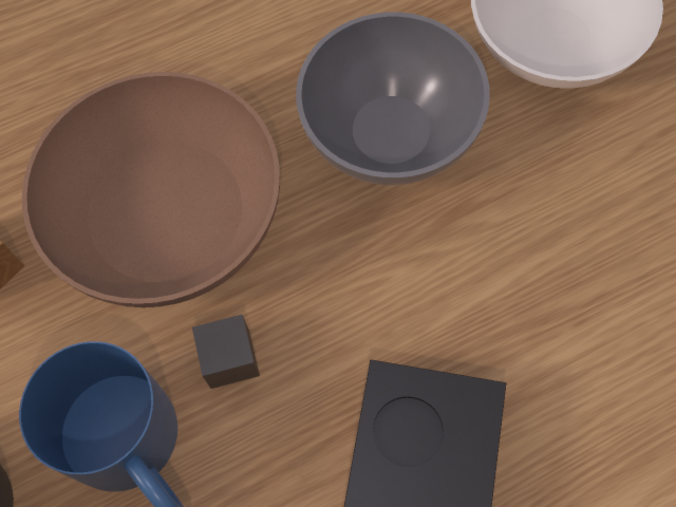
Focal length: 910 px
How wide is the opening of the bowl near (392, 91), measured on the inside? About 119 mm
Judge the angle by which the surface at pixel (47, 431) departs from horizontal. About 89 degrees
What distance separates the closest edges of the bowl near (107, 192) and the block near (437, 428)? About 97 mm
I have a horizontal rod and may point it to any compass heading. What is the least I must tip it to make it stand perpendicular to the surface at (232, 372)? About 2 degrees
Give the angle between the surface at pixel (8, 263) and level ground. About 90 degrees
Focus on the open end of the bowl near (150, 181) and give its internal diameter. About 157 mm
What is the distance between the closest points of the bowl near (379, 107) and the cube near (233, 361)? About 112 mm
